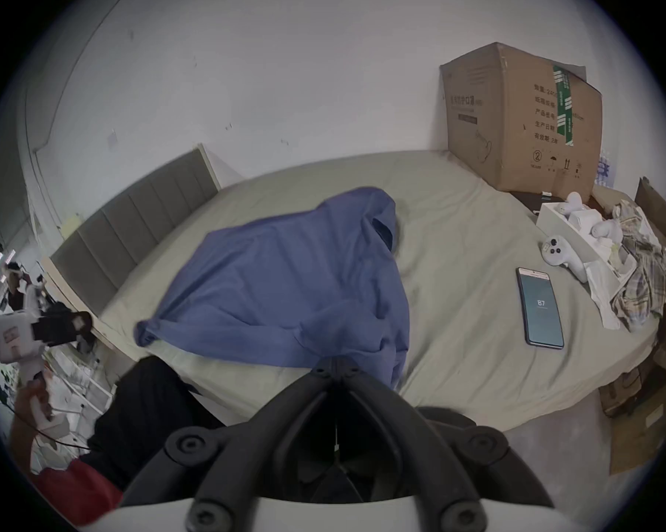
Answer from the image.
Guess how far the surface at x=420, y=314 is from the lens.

27.9 cm

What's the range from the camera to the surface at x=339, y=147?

107.0 cm

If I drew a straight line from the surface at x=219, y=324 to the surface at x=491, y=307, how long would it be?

44.9 cm

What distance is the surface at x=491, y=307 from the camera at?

25.4 cm

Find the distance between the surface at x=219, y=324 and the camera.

32.8 cm

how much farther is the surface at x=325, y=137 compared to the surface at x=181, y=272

53.1 cm

